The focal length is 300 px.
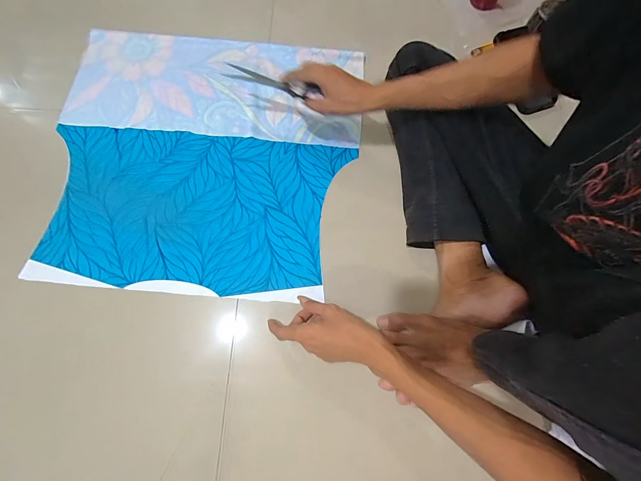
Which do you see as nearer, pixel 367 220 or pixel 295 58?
pixel 367 220

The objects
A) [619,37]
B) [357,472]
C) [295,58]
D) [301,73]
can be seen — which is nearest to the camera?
[619,37]

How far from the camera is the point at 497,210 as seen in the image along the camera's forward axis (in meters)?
0.43

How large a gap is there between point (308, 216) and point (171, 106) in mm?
353

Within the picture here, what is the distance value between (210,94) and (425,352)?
1.956 feet

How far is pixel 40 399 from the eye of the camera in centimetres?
53.8

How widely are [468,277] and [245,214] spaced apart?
0.36 meters

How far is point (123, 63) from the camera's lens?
0.62 m

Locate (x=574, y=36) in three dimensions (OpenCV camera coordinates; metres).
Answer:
(0.268, -0.215, 0.314)

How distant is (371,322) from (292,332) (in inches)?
5.03

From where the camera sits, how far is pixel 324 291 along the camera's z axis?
46.9cm

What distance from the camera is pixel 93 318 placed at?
0.62 meters

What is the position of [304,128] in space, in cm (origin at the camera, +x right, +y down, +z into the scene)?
(-3.0, -21.1, 56.5)

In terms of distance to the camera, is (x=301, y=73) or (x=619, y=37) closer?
(x=619, y=37)

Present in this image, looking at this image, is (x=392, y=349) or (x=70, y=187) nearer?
(x=392, y=349)

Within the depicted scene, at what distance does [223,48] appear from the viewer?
0.62 m

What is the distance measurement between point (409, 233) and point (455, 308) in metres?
0.13

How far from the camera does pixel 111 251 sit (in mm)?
496

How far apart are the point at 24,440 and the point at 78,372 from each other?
114 mm

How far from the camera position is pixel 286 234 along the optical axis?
49.9 cm

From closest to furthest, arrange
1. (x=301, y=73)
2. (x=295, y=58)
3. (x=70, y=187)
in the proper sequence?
(x=301, y=73) → (x=70, y=187) → (x=295, y=58)

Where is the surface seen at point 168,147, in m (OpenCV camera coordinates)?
(-0.284, -0.174, 0.558)

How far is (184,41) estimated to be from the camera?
0.62m
